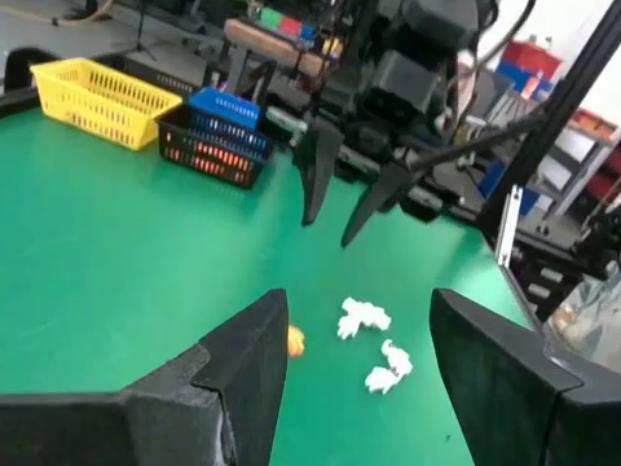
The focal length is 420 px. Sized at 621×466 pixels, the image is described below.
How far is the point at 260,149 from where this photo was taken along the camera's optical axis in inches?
26.24

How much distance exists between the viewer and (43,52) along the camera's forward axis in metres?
0.619

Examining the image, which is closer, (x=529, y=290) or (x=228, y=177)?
(x=228, y=177)

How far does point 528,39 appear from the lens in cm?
337.2

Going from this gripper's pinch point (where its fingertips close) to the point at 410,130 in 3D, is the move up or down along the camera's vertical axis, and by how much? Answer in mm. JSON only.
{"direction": "up", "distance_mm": 105}

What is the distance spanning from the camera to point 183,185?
0.551 m

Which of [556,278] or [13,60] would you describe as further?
[556,278]

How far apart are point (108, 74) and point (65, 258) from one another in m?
0.369

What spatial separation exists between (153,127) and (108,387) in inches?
15.39

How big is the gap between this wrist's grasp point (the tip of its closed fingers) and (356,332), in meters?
0.334

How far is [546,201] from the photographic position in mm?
3288

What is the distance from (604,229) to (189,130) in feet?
2.556

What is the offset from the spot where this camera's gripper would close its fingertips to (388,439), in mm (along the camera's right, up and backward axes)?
(50, -147, -225)

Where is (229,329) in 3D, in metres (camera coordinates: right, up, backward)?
(-0.016, -0.019, -0.081)

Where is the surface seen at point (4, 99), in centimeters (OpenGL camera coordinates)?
(-38.9, 17.1, -54.0)

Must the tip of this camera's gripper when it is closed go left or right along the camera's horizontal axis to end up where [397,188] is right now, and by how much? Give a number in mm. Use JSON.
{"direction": "right", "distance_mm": 62}

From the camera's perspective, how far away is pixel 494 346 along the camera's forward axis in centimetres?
7.3

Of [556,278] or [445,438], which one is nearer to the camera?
[445,438]

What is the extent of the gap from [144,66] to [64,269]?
0.492m

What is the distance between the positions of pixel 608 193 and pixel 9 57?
397.9 centimetres

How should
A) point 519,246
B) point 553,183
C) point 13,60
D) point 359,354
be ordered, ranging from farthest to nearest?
point 553,183 → point 519,246 → point 13,60 → point 359,354

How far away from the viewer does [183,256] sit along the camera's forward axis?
431 mm

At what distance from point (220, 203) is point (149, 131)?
0.481ft

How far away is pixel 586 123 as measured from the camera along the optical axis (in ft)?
9.462

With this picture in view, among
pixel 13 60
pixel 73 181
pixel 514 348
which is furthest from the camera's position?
pixel 13 60

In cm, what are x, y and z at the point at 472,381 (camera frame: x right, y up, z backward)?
(3.2, -2.9, -8.1)

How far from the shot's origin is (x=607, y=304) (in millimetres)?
1960
